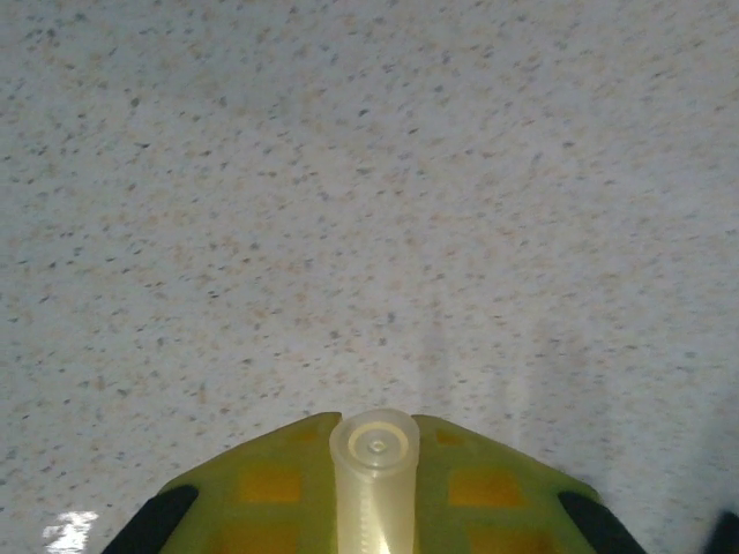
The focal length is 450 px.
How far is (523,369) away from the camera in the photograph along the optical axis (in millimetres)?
221

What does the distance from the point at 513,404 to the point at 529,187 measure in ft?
0.35

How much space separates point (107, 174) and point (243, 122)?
57 mm

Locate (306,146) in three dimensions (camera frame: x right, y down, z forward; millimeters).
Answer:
(-27, -56, 192)

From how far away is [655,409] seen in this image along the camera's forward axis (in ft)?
0.79

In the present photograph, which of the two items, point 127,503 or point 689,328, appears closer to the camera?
point 127,503

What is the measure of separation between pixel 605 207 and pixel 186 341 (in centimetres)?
20.8

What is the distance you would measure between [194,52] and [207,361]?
0.13 m

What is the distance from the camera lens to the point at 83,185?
0.17m

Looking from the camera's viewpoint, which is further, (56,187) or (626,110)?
(626,110)

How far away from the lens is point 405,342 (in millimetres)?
208

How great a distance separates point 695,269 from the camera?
0.24 metres

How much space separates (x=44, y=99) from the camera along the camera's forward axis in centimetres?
17.0

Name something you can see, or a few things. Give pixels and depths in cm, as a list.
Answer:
- pale cylindrical cap (374, 444): 7.7 cm

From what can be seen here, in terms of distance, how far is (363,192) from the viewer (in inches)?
7.80

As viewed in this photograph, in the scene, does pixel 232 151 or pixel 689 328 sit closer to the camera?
pixel 232 151

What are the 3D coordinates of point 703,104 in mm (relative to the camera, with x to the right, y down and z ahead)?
(174, -89, 231)

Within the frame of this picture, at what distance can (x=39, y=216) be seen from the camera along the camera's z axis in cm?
17.3
